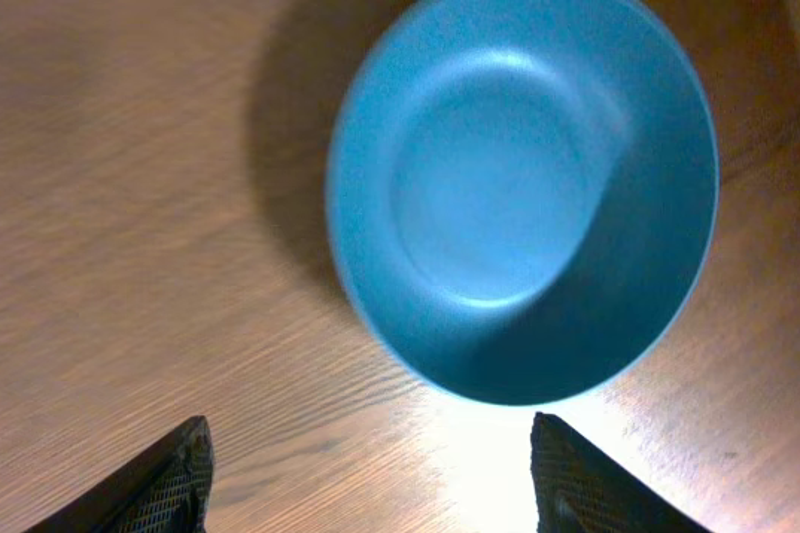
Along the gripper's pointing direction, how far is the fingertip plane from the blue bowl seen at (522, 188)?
Looks like 0.194 m.

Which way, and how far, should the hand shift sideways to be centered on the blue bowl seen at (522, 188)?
Looks like 0.089 m right.

